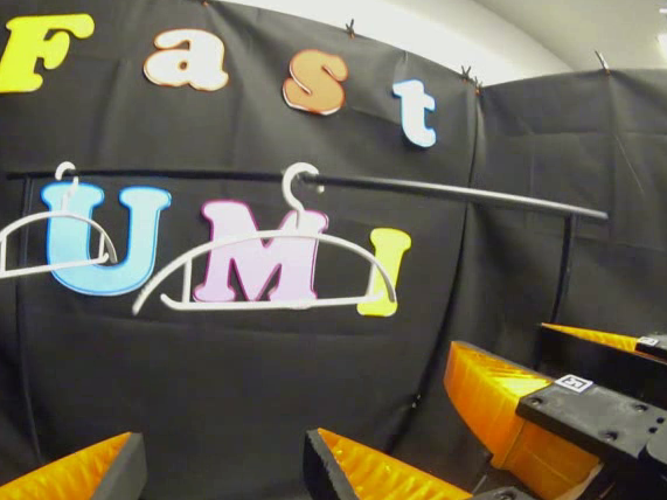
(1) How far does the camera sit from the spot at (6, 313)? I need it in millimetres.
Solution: 674 mm
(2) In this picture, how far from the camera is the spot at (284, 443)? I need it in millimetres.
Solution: 1056 mm
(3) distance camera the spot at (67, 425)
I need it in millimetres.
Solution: 752 mm
